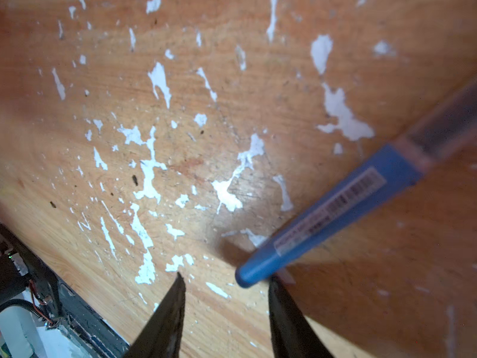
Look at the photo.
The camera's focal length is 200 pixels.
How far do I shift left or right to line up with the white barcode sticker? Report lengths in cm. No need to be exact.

Right: 4 cm

